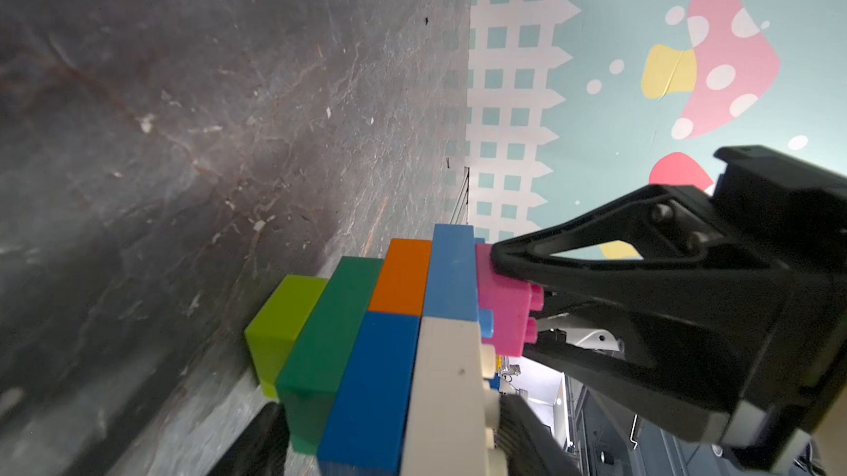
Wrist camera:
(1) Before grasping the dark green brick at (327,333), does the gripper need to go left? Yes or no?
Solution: yes
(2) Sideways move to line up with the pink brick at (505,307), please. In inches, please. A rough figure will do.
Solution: 2 in right.
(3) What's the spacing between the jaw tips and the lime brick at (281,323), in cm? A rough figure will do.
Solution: My estimate: 5 cm.
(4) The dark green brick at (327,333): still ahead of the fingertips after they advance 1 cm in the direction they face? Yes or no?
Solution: yes
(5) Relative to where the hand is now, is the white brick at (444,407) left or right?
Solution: right
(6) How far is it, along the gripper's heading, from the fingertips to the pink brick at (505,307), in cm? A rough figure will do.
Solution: Around 5 cm forward.
